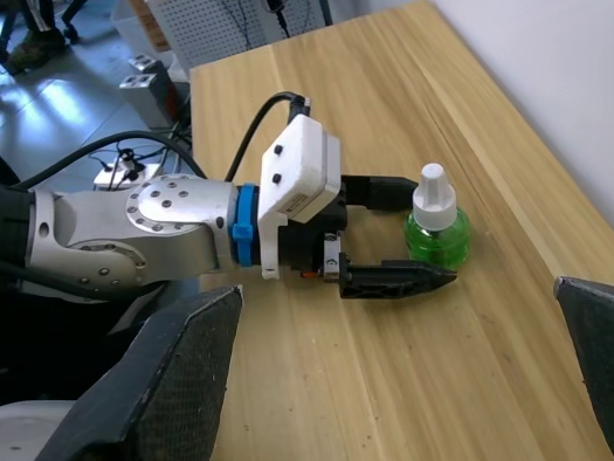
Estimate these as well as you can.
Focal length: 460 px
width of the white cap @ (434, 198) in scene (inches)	1.0
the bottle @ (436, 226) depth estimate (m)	0.288
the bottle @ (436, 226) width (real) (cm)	3.9
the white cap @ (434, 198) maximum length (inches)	1.7
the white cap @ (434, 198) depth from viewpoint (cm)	27.6
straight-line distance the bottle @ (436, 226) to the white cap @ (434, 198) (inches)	0.8
